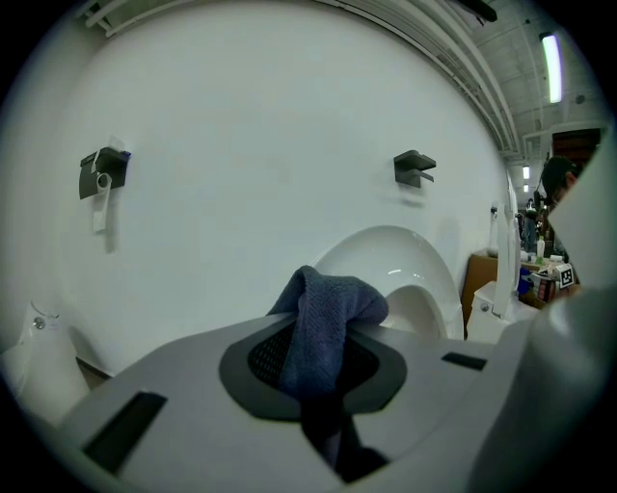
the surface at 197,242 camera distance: 13.1 in
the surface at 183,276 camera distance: 13.0 in
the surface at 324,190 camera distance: 16.2 in
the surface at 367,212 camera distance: 18.1 in
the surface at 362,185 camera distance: 17.6 in
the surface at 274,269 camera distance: 15.6 in
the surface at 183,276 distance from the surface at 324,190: 18.8 in
